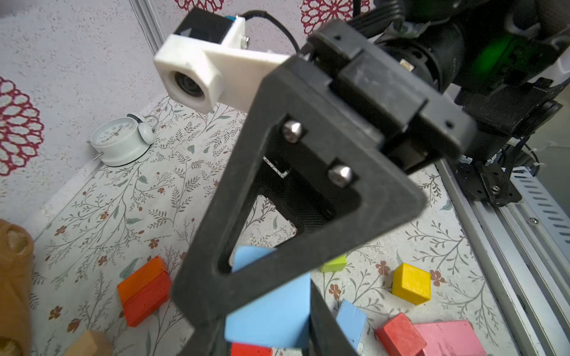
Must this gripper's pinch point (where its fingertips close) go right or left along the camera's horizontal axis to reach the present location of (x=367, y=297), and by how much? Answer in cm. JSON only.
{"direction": "right", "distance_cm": 12.2}

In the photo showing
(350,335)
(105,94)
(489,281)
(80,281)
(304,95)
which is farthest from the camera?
(105,94)

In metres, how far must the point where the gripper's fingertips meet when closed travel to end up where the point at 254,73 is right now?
0.100

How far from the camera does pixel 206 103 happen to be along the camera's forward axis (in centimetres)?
11.1

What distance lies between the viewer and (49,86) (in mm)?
382

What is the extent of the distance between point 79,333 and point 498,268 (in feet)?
1.794

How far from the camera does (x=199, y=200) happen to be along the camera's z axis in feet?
1.204

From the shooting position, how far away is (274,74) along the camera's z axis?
0.225 ft

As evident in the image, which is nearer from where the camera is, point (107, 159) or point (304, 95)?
point (304, 95)

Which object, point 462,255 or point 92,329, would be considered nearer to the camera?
point 92,329

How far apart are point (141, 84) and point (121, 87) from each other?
0.070 metres

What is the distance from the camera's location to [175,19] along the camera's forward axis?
0.587m

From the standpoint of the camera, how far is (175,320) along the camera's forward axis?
0.253 m

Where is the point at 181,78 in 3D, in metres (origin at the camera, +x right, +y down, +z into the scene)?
(-0.048, -0.049, 0.107)

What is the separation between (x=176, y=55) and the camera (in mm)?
96

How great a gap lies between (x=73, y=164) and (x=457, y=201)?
2.427 ft

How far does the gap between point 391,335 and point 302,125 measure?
261mm

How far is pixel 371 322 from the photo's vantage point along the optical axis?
23.6 centimetres

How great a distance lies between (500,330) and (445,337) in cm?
6.7

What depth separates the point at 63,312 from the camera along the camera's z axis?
0.274m

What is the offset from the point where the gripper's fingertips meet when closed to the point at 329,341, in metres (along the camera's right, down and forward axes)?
(0.017, -0.004, -0.036)

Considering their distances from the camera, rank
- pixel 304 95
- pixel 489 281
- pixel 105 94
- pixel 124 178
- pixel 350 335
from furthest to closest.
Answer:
pixel 105 94, pixel 124 178, pixel 489 281, pixel 350 335, pixel 304 95

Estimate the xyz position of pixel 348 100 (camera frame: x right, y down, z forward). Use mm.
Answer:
(26, -24, 67)

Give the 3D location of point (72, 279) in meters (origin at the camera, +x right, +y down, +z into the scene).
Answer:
(-0.301, 0.148, 0.302)

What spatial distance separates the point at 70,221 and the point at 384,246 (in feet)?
1.778

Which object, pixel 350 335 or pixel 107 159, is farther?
pixel 107 159

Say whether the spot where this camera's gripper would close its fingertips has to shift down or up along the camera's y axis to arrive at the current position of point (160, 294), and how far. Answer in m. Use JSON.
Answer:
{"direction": "down", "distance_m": 0.095}
